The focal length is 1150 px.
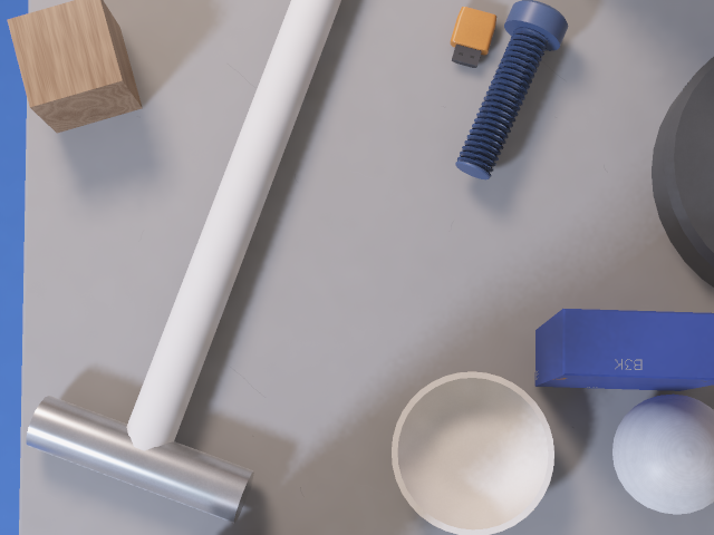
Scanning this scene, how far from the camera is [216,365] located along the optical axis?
59.3cm

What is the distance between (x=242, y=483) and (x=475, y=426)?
12.0 cm

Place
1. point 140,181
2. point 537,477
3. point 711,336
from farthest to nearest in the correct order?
1. point 140,181
2. point 537,477
3. point 711,336

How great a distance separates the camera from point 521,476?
0.572 meters

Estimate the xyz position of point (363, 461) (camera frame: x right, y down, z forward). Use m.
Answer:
(0.003, 0.098, 0.584)

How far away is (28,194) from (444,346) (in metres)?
0.233

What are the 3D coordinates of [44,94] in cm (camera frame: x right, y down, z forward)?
(-15.4, -8.5, 56.8)

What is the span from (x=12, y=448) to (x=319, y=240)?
103.3cm

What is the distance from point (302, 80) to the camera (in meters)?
0.594

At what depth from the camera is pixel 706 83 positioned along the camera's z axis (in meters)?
0.573

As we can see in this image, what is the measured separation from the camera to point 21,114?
1577 mm

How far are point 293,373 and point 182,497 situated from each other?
0.083 m

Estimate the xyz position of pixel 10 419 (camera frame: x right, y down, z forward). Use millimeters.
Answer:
(-454, 200, 1513)

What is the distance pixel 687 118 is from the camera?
57.1 centimetres

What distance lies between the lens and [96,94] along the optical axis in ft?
1.889

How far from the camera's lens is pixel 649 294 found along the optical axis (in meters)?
0.593

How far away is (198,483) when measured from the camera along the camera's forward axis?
55.8 cm

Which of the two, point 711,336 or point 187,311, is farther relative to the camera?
point 187,311

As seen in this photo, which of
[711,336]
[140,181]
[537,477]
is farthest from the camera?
[140,181]

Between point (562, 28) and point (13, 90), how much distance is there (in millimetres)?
1152

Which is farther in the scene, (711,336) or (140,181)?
(140,181)

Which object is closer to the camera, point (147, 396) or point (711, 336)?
point (711, 336)

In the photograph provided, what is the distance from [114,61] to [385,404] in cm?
21.8
